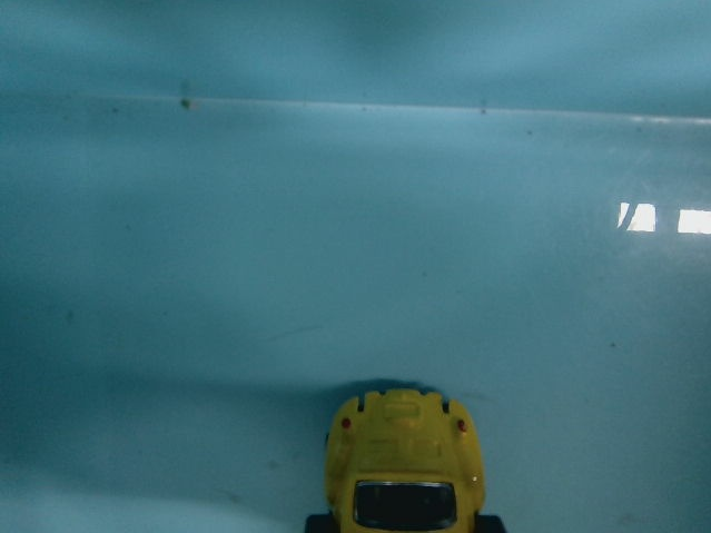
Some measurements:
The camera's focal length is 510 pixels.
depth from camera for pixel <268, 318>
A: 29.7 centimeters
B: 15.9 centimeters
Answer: B
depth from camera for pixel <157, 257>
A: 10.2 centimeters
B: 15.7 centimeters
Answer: B
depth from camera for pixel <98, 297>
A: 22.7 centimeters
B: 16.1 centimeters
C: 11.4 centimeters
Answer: B
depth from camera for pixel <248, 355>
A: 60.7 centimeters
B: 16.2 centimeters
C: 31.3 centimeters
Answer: B
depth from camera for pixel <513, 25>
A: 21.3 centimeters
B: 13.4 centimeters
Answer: B
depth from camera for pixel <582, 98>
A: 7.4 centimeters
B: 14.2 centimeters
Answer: B
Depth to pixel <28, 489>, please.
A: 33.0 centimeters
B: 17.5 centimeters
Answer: B
